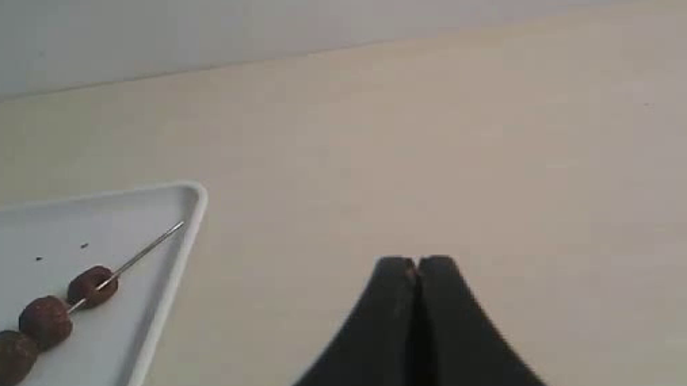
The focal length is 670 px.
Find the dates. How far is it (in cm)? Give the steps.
Position in the image: (46, 321)
Edge pixels: (29, 303), (66, 339)
Apparent size = sqrt((66 - 29)^2 + (339 - 303)^2) = 52 px
Real size ≈ 2.9 cm
Distance = focal length * real size / apparent size = 670 * 2.9 / 52 = 37.4 cm
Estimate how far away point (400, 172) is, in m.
0.492
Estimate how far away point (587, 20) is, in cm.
68.8
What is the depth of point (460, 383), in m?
0.077
